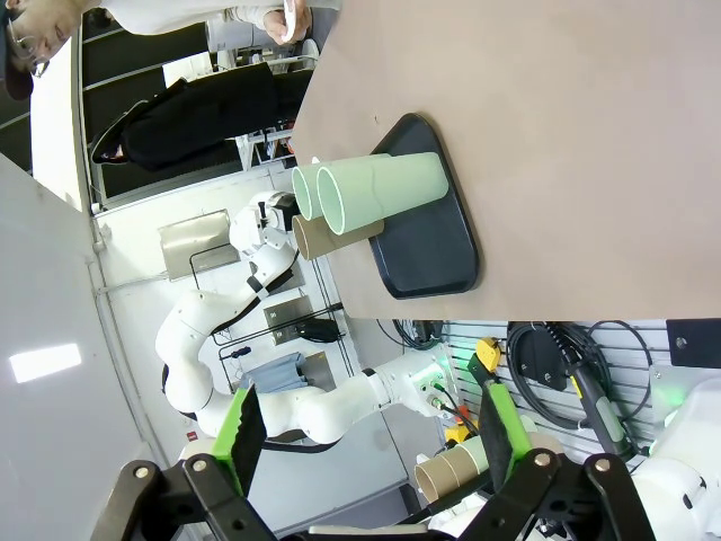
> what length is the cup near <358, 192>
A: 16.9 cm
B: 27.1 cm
A: 16.9 cm
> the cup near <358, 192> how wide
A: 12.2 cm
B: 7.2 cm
B: 7.2 cm
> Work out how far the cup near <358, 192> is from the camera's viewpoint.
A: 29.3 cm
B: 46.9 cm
B: 46.9 cm
